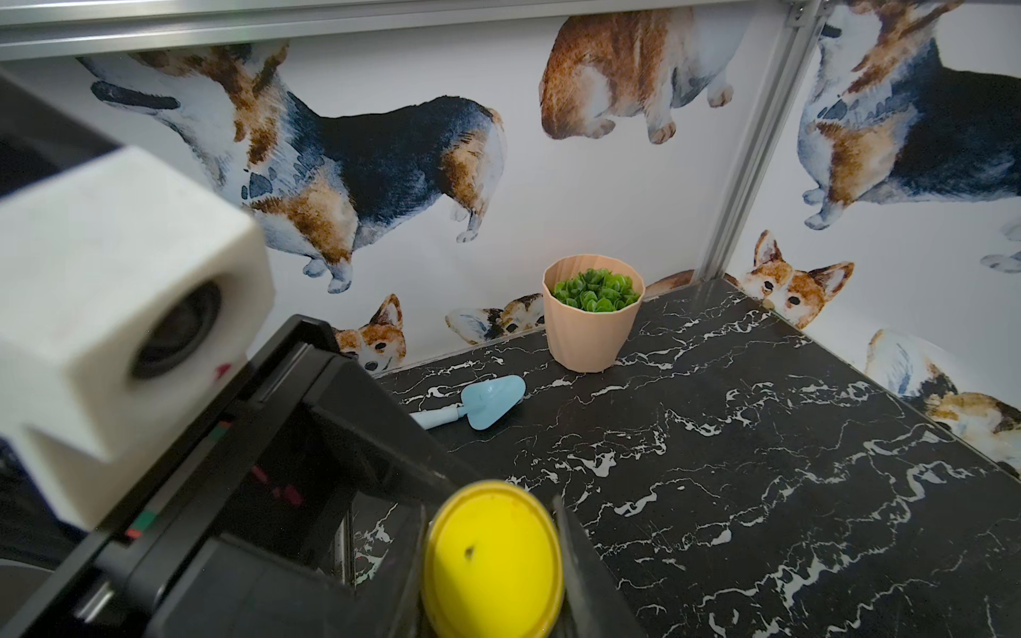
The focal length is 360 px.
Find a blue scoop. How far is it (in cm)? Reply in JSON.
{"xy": [491, 397], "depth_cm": 48.3}
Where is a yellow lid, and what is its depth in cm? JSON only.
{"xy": [494, 570], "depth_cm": 7.5}
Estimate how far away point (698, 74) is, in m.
0.490
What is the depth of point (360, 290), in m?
0.512
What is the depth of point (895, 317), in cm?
48.7
